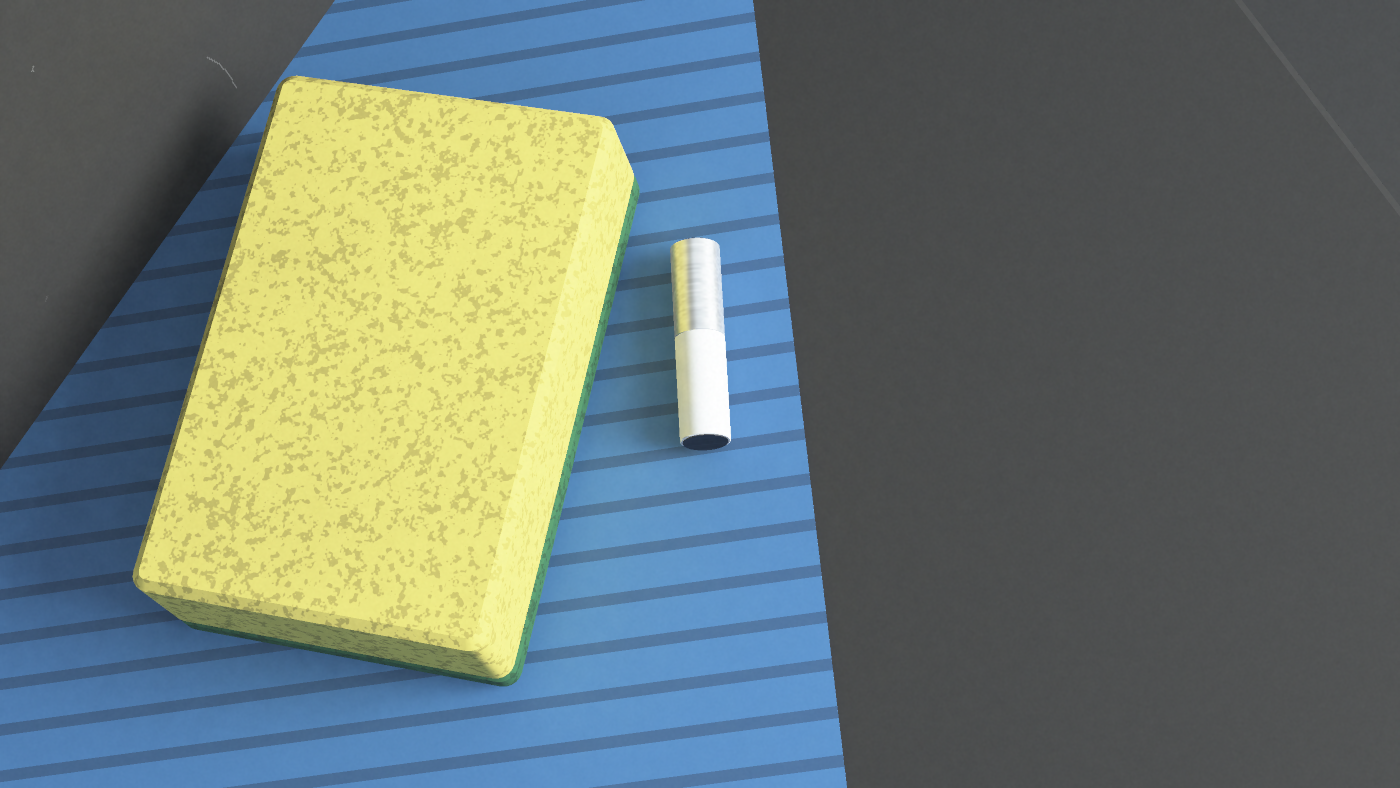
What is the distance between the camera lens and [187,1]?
52.9 centimetres

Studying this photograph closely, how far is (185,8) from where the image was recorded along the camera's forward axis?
0.529 meters

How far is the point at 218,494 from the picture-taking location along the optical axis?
50.7 centimetres

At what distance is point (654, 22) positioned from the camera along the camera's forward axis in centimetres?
56.5

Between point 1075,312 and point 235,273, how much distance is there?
173mm

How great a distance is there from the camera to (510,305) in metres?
0.511

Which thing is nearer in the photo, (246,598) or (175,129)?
(246,598)

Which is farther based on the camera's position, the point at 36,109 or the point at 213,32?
the point at 213,32

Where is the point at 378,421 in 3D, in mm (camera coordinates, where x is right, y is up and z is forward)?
(-64, -5, 507)

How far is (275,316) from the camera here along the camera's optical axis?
51.8 centimetres

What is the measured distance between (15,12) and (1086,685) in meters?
0.243

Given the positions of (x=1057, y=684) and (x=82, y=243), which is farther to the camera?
(x=82, y=243)

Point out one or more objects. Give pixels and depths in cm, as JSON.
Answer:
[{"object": "battery", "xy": [700, 344], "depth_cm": 52.6}]

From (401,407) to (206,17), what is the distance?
3.87 inches

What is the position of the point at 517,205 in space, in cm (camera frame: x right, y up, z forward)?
(-3.7, 3.8, 51.8)

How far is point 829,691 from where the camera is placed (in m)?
0.507

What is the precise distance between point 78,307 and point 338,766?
11.6 centimetres

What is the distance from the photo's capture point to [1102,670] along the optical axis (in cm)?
50.1
